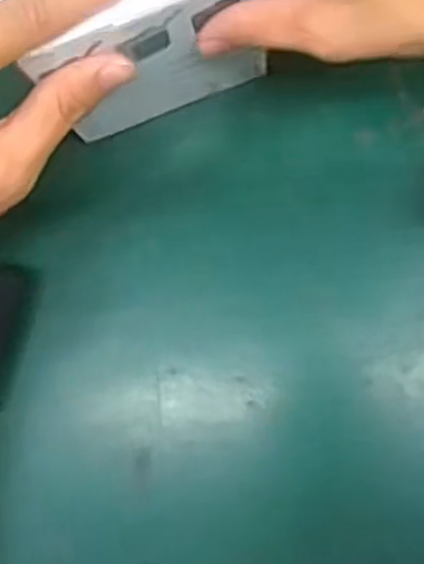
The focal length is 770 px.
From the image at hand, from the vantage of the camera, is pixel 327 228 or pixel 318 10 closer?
pixel 318 10

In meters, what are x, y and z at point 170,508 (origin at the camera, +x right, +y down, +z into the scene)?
(-0.019, 0.110, 0.382)

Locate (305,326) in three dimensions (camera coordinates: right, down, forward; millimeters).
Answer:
(48, 23, 389)

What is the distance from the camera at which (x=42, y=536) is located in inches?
15.09

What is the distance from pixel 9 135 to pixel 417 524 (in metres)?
0.257

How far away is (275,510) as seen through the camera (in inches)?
14.87

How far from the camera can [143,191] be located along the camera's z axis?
39.3 cm

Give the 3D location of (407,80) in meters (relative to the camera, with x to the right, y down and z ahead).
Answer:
(0.101, -0.105, 0.388)

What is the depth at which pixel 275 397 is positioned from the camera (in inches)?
15.09

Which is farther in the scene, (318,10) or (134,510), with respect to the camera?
(134,510)

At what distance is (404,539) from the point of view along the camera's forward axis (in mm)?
371

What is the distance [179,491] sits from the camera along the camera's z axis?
383 millimetres

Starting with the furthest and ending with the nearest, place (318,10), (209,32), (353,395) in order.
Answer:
(353,395)
(209,32)
(318,10)

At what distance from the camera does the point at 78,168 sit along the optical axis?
0.392 metres

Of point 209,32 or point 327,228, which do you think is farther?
point 327,228

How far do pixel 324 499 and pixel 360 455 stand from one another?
0.027 metres

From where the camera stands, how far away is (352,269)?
389 mm

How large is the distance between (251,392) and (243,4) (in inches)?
7.21

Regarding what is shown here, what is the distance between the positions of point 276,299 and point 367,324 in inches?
1.89

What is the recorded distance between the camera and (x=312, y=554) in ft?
1.229

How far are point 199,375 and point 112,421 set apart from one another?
4.7 cm

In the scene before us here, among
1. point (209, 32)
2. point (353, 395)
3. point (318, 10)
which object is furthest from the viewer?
point (353, 395)

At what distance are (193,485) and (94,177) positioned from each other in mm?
159
